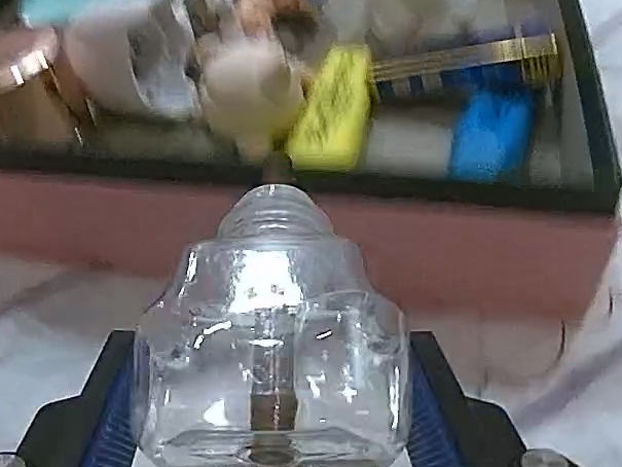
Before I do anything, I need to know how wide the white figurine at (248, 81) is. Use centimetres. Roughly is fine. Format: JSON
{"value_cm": 4}
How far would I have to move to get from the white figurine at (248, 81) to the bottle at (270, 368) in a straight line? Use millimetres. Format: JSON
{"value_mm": 144}
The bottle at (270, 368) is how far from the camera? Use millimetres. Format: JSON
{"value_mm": 103}
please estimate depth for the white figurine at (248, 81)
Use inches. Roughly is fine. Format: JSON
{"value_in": 9}
